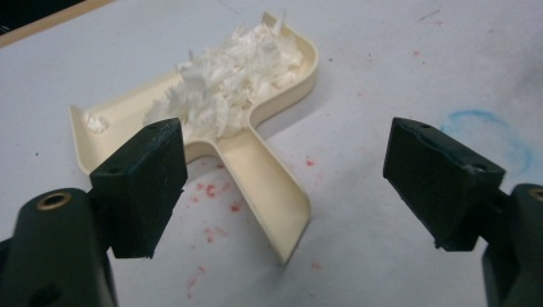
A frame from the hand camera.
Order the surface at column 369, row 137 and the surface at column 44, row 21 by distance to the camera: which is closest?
surface at column 369, row 137
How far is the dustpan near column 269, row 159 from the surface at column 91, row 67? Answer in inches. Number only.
8.3
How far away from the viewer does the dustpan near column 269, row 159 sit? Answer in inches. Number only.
6.8
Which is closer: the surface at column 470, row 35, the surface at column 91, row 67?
surface at column 470, row 35
